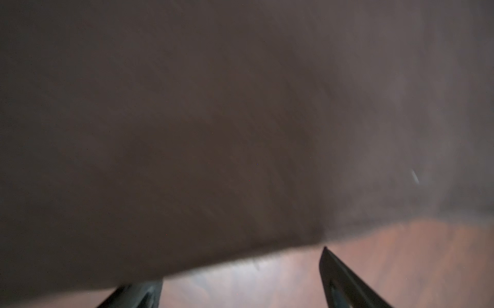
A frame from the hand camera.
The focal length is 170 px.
Homework: given the wrist camera view, must the robot's hand move up or down to point directly at the brown cloth located at 362,122? Format: JSON
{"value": "up"}

Distance the end effector must still advance to come level with the brown cloth located at 362,122 in centimeters? Format: JSON
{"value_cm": 4.2}

In the photo, does the brown cloth located at 362,122 appear to the left of the hand? Format: JSON
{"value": false}

